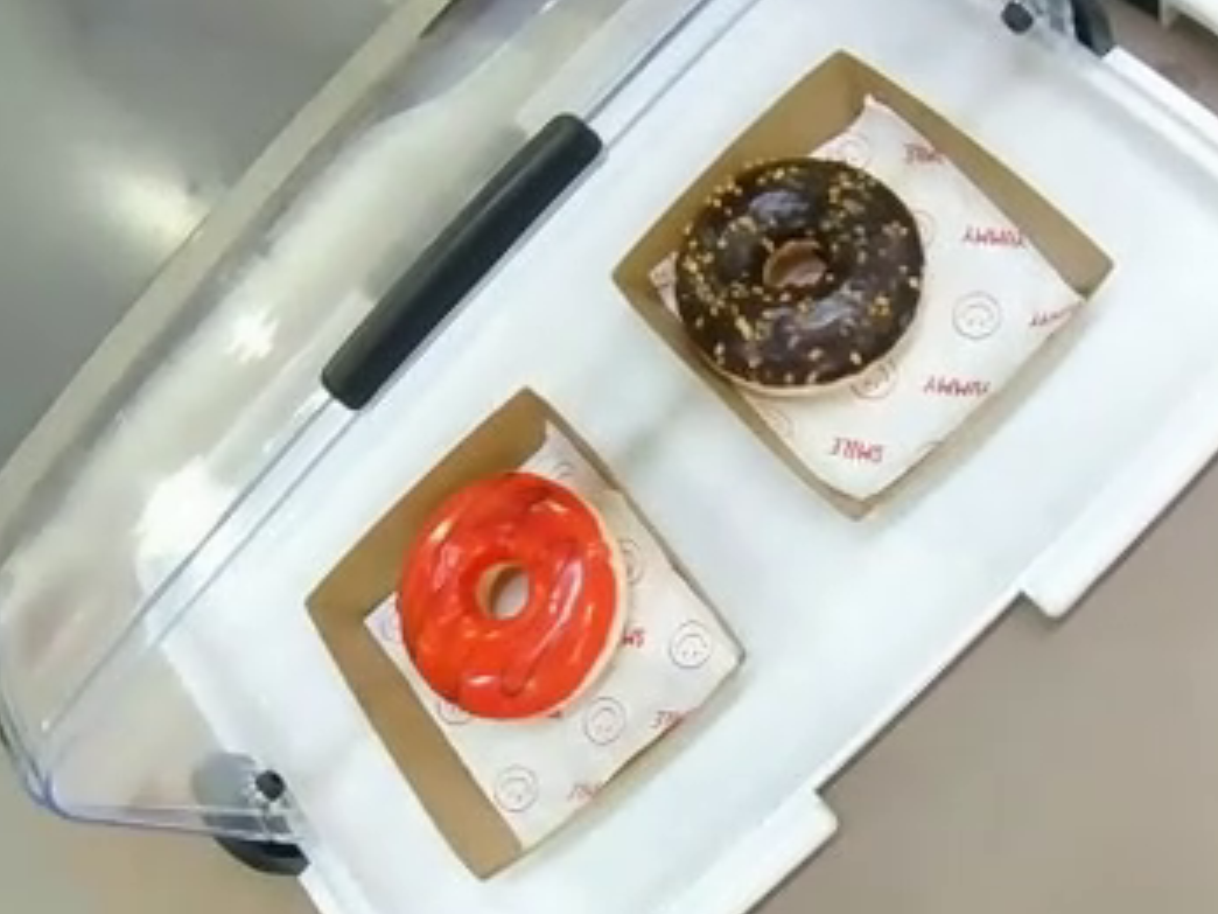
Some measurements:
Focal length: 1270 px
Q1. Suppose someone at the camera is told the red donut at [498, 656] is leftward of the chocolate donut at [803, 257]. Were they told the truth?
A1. yes

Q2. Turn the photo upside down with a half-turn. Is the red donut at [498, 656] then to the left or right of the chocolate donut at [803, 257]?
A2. right

